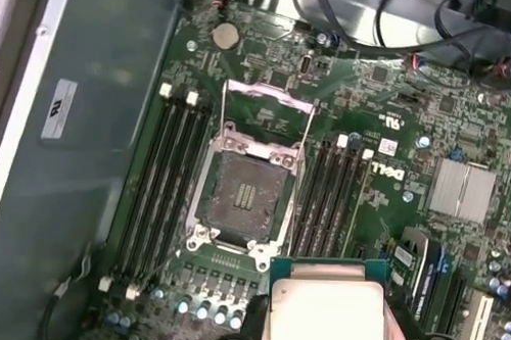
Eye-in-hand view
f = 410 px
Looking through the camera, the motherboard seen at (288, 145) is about 0.315 metres away.
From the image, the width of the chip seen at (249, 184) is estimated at 0.048 metres.
